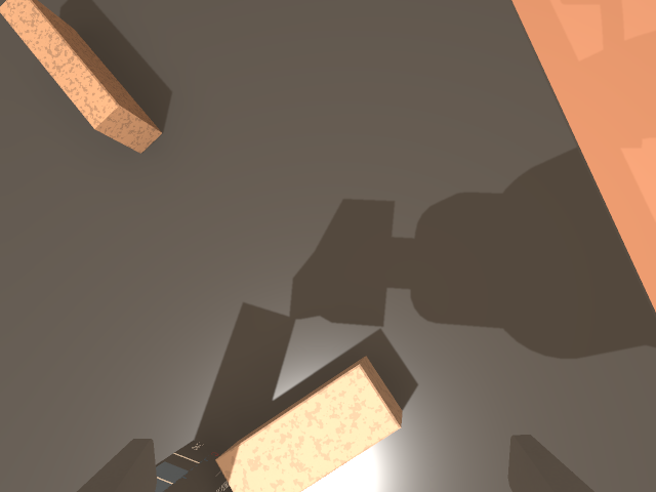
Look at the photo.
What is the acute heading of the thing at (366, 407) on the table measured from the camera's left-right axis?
roughly 34 degrees
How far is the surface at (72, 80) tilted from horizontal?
roughly 0 degrees
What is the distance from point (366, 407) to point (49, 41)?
roughly 23.4 centimetres
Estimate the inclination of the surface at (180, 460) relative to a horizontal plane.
roughly 90 degrees
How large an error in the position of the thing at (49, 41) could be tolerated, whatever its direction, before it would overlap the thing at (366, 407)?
roughly 16.1 centimetres
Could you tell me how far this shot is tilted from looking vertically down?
roughly 12 degrees
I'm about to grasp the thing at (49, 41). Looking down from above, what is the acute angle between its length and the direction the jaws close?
roughly 49 degrees
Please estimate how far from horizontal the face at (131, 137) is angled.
roughly 90 degrees
